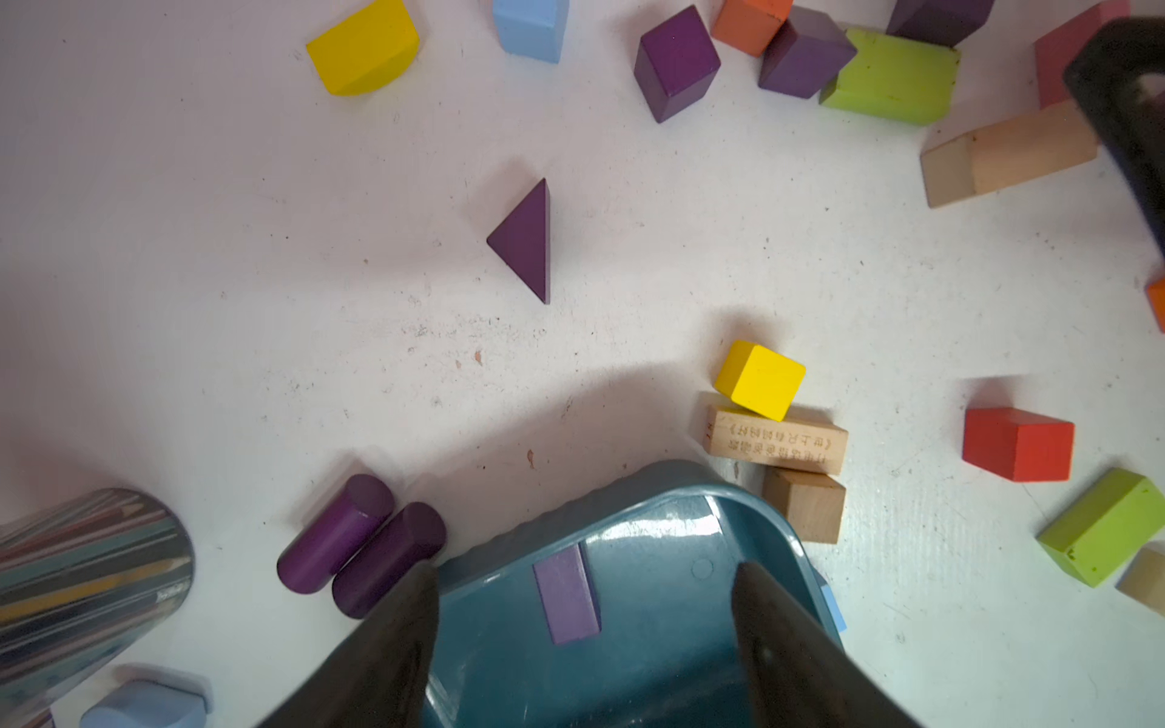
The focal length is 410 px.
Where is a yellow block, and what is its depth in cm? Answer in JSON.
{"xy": [758, 380], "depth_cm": 20.5}
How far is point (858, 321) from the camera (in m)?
0.232
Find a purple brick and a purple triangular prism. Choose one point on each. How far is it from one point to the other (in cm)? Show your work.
Purple brick: at (810, 49), depth: about 18.6 cm
Purple triangular prism: at (519, 241), depth: about 20.0 cm
Offset in the image plane: about 15.6 cm
Depth offset = 20.0 - 18.6 = 1.4 cm
Distance = sqrt(offset in the image plane^2 + depth offset^2) = sqrt(15.6^2 + 1.4^2) = 15.7 cm
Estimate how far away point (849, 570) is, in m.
0.248
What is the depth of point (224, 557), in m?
0.247
